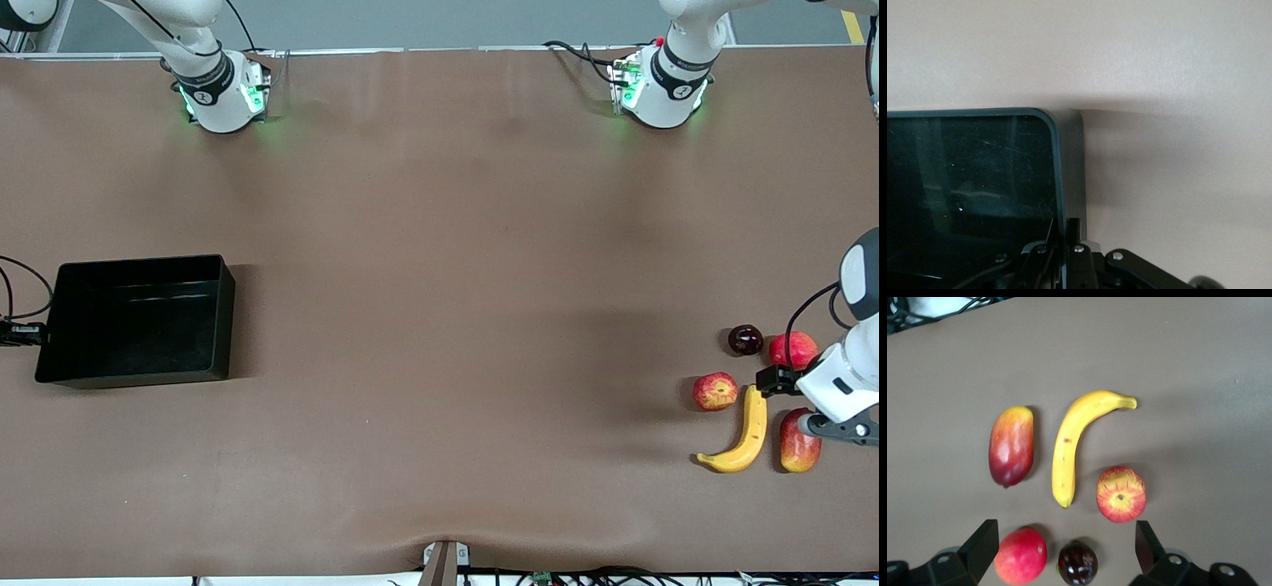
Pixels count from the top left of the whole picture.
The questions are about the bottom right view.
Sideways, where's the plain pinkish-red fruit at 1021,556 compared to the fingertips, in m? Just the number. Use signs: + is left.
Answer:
0.076
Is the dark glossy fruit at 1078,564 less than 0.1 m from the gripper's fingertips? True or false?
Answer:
false
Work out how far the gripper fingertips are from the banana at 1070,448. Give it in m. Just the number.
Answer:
0.174
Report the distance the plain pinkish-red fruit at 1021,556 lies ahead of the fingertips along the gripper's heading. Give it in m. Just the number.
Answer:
0.156
